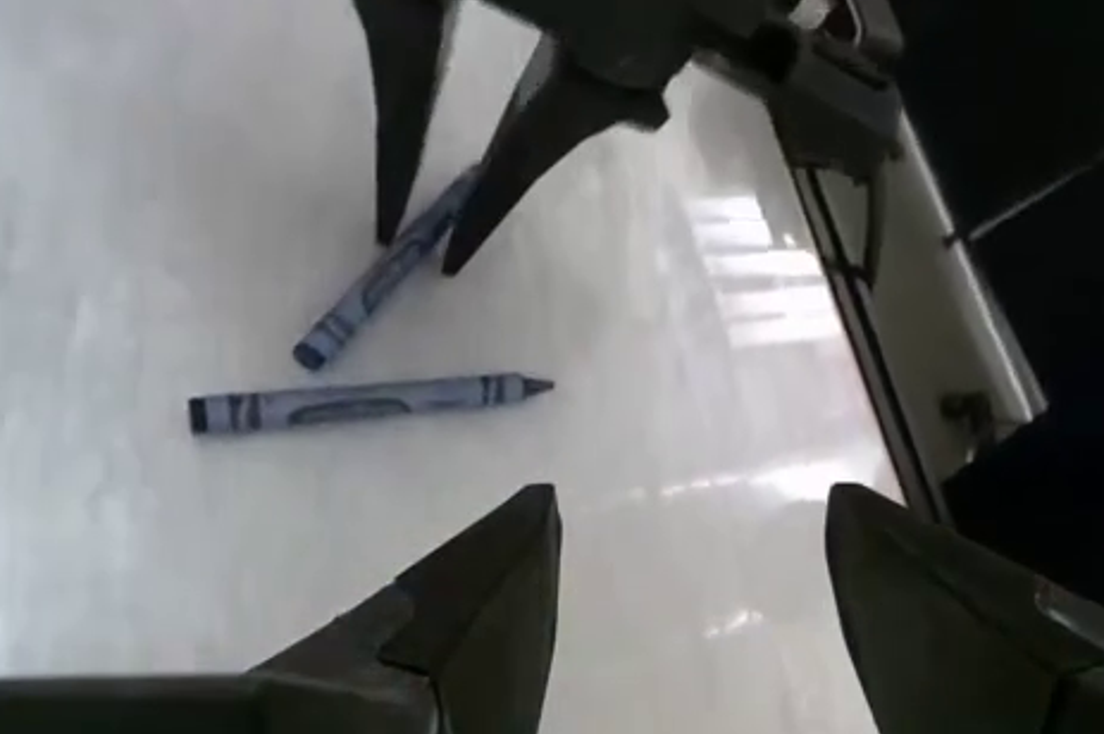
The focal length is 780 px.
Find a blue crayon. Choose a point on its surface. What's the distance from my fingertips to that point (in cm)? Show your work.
Where the fingertips would meet: pixel (693, 524), depth ≈ 11.0 cm
Blue crayon: pixel (284, 408), depth ≈ 19.6 cm
Ahead = object depth - fingertip depth = 19.6 - 11.0 = 8.6 cm
Right of the fingertips ≈ -9.6 cm
Down from the fingertips ≈ -1.4 cm
Total distance = √(ahead² + right² + down²) = √(8.6² + (-9.6)² + (-1.4)²) = 13.0 cm
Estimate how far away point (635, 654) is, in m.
0.23
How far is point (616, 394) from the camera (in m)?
0.26
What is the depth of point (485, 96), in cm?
27.7
